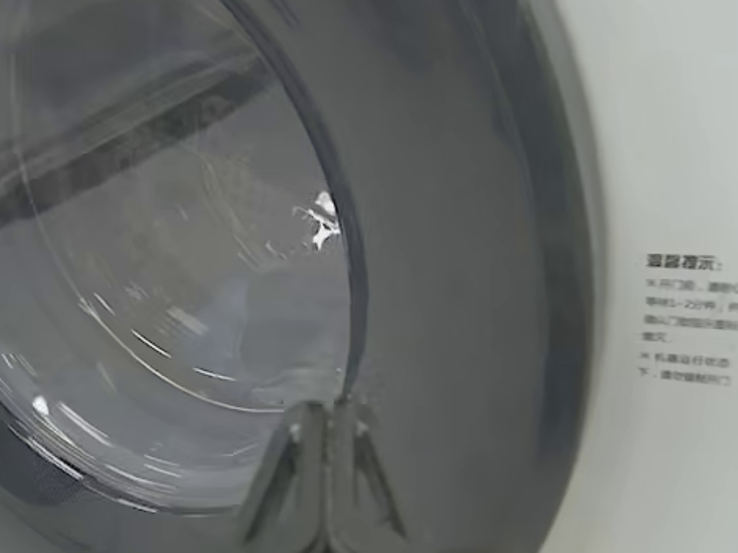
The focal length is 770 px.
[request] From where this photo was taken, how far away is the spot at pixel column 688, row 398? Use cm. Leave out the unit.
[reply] 27.4
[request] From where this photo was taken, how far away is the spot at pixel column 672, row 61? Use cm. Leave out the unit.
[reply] 23.6
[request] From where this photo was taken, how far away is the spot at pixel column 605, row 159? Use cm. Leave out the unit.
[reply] 25.6
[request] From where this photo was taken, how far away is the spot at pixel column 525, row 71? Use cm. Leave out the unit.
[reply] 22.9
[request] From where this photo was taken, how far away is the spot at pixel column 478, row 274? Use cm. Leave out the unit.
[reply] 25.9
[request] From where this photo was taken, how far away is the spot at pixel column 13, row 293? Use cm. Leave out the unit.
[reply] 47.2
